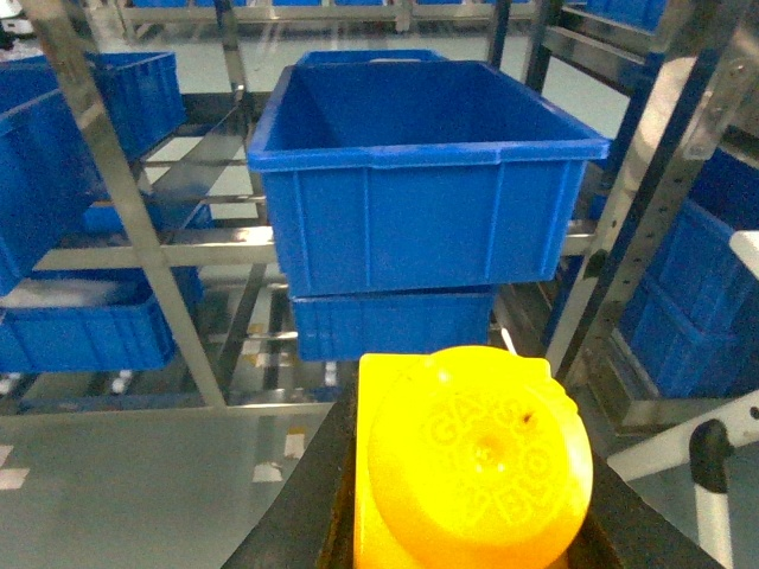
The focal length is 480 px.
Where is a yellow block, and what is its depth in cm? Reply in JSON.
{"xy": [473, 460], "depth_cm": 6.3}
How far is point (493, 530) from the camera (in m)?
0.059
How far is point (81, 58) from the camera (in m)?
0.502
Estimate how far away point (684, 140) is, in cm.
64.1
